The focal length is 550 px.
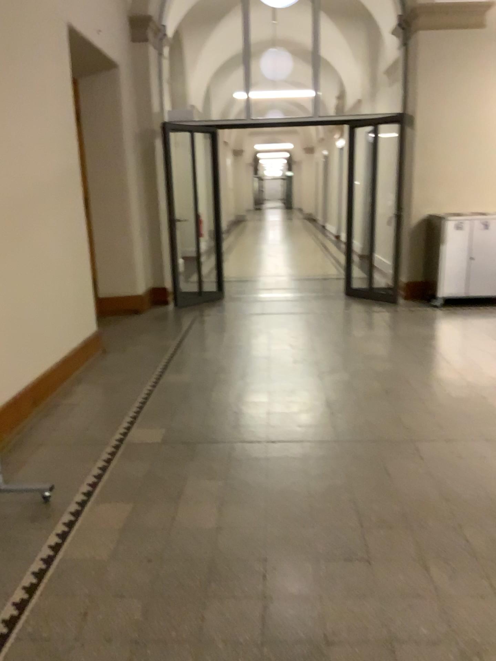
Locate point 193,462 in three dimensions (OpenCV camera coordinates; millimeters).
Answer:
(-279, 729, 2902)

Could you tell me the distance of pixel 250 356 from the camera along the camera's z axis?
15.3ft

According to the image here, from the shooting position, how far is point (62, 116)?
3975 mm

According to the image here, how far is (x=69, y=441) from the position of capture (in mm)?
3184

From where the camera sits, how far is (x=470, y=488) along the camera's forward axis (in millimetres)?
2574

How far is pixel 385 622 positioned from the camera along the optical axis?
1.79 meters

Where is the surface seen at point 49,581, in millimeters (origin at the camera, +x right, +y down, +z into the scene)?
(-728, 949, 2037)

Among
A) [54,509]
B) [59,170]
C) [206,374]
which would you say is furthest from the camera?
[206,374]

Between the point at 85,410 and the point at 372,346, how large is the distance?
2.50 meters

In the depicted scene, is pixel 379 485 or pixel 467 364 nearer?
pixel 379 485

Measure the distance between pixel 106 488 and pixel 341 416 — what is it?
4.91 feet

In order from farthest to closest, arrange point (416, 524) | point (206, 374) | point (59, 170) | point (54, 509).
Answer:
point (206, 374) > point (59, 170) > point (54, 509) > point (416, 524)

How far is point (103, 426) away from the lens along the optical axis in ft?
11.1

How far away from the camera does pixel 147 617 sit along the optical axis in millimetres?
1851

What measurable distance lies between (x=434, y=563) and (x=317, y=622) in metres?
0.54

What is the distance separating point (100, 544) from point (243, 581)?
623 mm

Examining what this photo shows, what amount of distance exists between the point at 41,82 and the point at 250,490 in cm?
290

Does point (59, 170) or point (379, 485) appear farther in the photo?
point (59, 170)

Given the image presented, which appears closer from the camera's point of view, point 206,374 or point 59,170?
point 59,170

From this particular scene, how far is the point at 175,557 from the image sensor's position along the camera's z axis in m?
2.15

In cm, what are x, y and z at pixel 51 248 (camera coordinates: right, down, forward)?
(-132, -51, 375)

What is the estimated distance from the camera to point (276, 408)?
11.8 ft

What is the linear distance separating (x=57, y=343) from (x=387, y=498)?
245 cm
